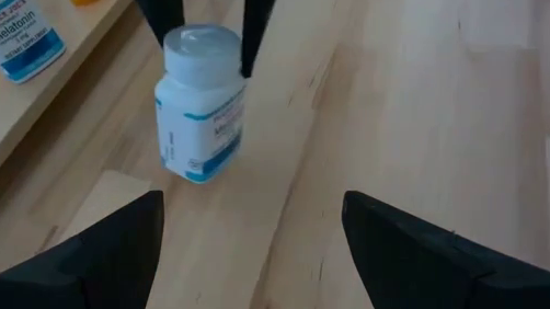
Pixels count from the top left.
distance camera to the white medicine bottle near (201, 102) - 0.180 m
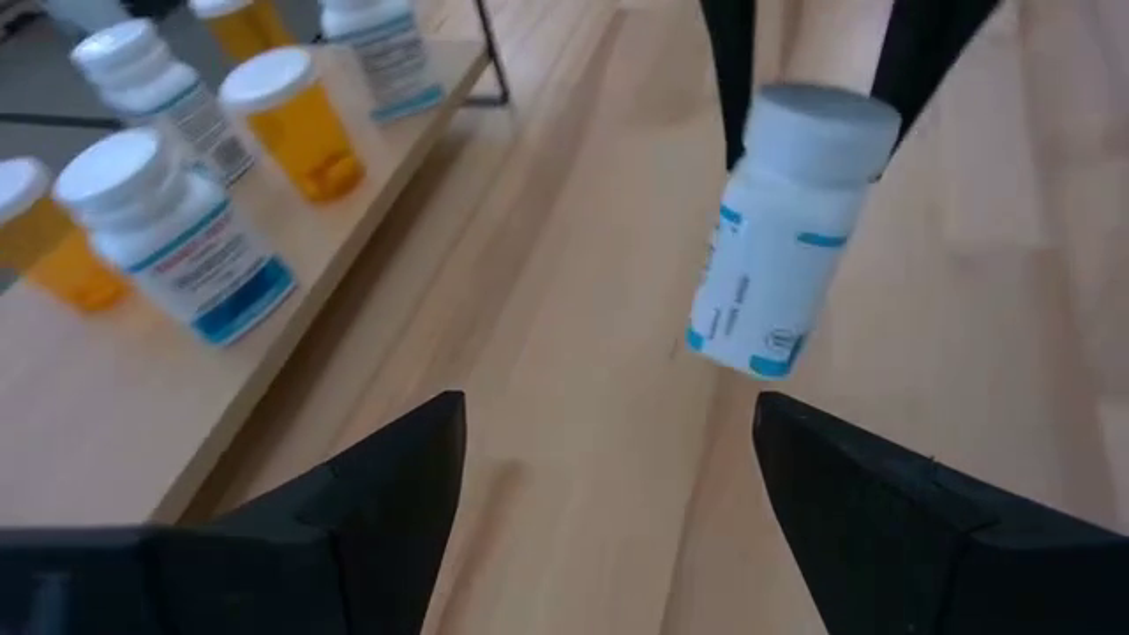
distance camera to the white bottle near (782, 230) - 0.162 m
